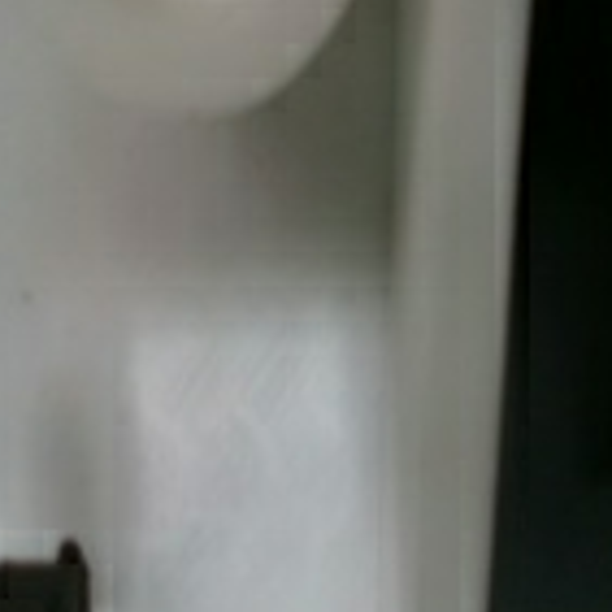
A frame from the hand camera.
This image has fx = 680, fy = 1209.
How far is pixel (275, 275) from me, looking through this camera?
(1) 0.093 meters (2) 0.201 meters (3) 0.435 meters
1
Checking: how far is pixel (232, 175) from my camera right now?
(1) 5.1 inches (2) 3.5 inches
2
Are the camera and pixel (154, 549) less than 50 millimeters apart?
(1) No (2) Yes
1
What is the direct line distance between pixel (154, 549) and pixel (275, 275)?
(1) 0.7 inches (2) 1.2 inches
2
